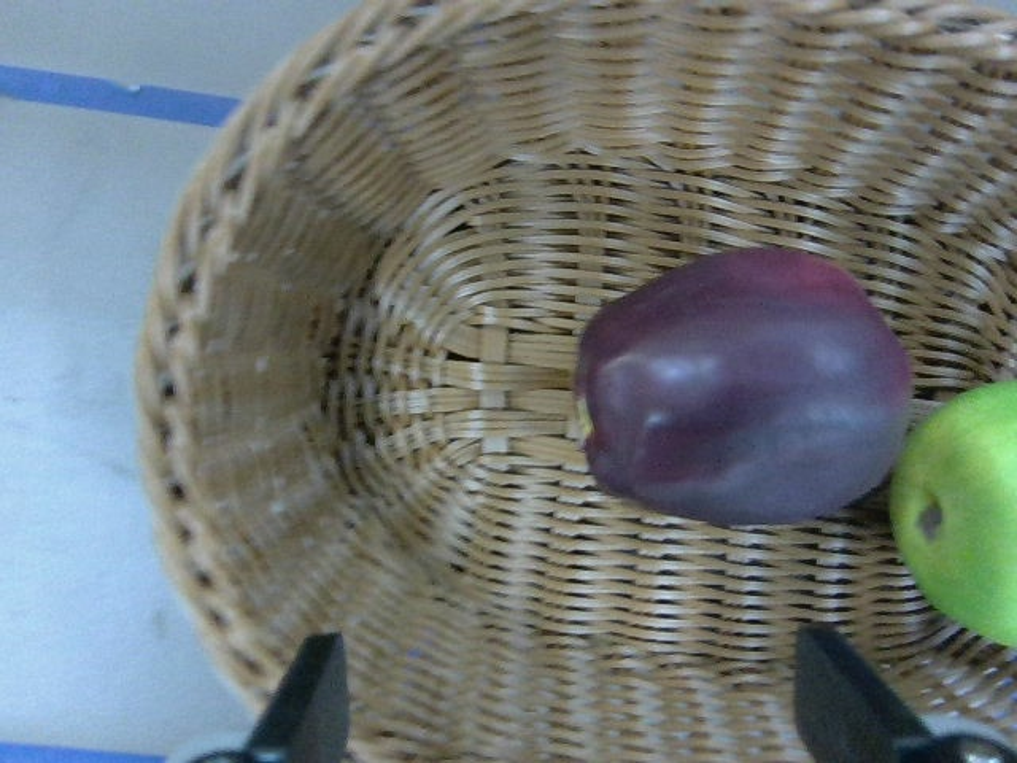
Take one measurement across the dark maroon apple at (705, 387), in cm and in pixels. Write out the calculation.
Real size ≈ 9.0 cm
Edges: (577, 393), (911, 379)
Size in pixels = sqrt((911 - 577)^2 + (393 - 379)^2) = 334 px
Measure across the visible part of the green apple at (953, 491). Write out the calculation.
Real size ≈ 7.0 cm
Edges: (953, 398), (953, 619)
Size in pixels = 619 - 398 = 221 px
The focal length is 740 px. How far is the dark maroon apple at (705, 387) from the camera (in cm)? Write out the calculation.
Distance from the camera = focal length * real size / size in pixels = 740 * 9.0 / 334 = 19.9 cm
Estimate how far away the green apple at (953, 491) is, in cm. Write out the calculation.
Distance from the camera = focal length * real size / size in pixels = 740 * 7.0 / 221 = 23.4 cm
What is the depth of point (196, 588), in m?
0.192
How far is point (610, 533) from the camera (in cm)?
26.1
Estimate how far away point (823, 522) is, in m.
0.264
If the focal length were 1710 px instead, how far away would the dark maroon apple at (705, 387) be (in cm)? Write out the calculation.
Distance from the camera = focal length * real size / size in pixels = 1710 * 9.0 / 334 = 46.1 cm
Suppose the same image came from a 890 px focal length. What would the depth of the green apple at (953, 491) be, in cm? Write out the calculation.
Distance from the camera = focal length * real size / size in pixels = 890 * 7.0 / 221 = 28.2 cm
